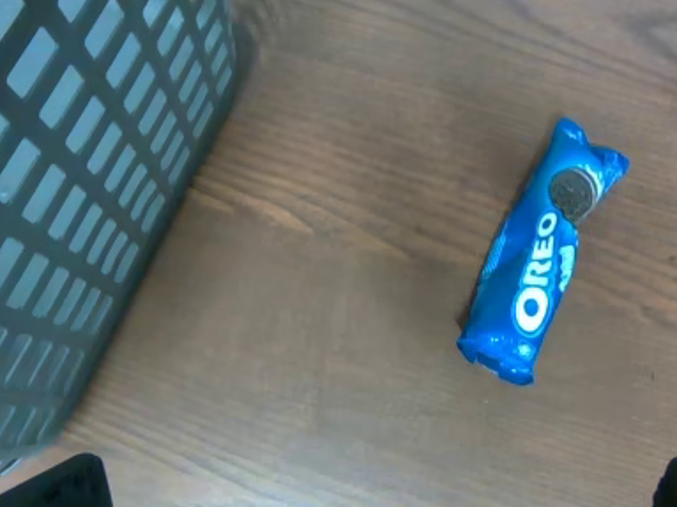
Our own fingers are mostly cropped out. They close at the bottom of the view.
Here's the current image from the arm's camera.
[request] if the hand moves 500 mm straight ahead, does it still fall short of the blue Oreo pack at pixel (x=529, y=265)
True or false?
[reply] False
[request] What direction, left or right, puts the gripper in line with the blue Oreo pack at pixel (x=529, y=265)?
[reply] right
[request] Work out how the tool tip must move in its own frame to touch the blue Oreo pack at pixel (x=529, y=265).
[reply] Right: 101 mm, down: 85 mm, forward: 282 mm
